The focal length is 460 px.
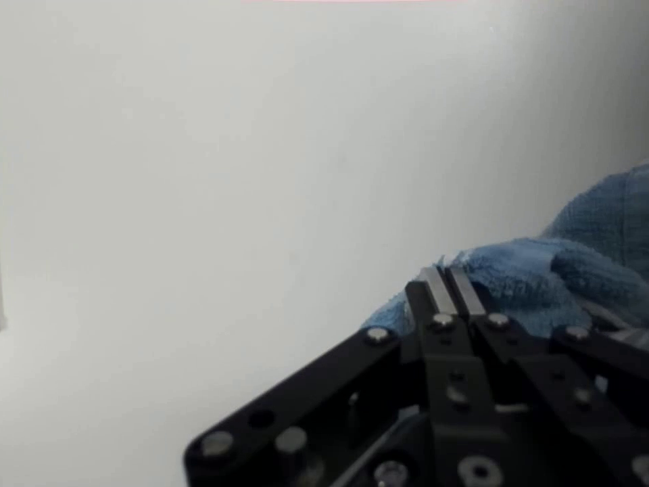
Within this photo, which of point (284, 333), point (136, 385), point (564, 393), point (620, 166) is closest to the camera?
point (564, 393)

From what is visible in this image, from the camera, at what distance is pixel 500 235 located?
225mm

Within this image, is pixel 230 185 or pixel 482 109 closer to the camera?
pixel 482 109

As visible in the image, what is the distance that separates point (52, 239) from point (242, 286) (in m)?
0.124

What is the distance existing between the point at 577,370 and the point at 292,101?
0.197 m

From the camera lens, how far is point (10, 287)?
0.299 metres

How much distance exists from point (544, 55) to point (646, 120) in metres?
0.056

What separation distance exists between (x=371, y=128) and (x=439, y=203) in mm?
52

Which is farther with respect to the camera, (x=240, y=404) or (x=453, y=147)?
(x=240, y=404)

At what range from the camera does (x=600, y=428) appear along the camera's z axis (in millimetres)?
77

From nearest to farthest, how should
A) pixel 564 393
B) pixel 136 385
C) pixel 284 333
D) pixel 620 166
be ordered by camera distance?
pixel 564 393
pixel 620 166
pixel 284 333
pixel 136 385

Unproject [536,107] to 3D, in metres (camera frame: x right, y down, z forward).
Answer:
(0.103, -0.066, 0.218)

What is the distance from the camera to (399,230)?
0.237 metres

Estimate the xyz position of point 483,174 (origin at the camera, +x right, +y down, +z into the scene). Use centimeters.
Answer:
(7.9, -3.4, 22.6)

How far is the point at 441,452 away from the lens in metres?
0.073

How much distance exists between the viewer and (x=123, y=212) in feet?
0.907

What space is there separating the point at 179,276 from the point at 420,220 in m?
0.140

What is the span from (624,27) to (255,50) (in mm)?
181

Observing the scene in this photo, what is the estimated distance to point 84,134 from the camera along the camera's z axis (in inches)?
11.01

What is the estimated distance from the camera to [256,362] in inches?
10.29

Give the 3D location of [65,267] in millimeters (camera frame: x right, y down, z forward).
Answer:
(-154, 14, 288)

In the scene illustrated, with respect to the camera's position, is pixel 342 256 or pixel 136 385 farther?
pixel 136 385

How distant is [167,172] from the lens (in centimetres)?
26.8
